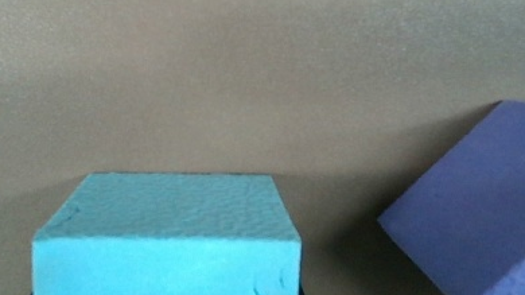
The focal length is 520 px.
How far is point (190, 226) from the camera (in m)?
0.122
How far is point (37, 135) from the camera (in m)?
0.167
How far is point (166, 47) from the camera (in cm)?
16.5
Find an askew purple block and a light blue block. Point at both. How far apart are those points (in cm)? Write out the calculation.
Askew purple block: pixel (518, 222), depth ≈ 12.1 cm
Light blue block: pixel (166, 274), depth ≈ 11.5 cm
Gap across the image ≈ 8.2 cm
Depth gap = 12.1 - 11.5 = 0.6 cm
Straight-line distance = √(gap across the image² + depth gap²) = √(8.2² + 0.6²) = 8.2 cm
